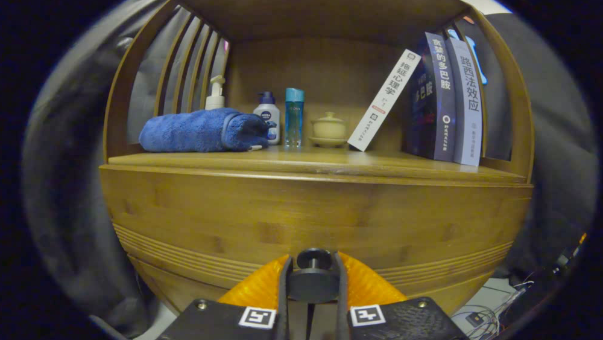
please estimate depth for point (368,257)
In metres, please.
0.143 meters
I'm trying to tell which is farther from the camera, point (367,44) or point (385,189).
Point (367,44)
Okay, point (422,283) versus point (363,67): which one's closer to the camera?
Point (422,283)
